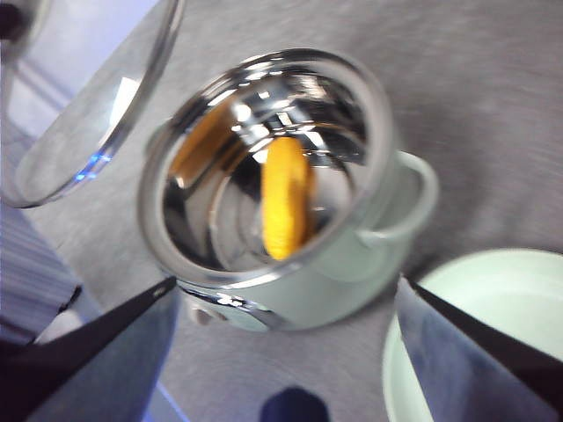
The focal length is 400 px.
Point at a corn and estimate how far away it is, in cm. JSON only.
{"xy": [286, 196], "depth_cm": 36.5}
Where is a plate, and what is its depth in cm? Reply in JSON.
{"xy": [515, 294], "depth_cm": 32.1}
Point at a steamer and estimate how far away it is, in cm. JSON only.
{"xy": [290, 265], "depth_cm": 27.4}
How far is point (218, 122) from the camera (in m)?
0.411
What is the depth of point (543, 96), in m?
0.398
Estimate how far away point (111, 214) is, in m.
0.610
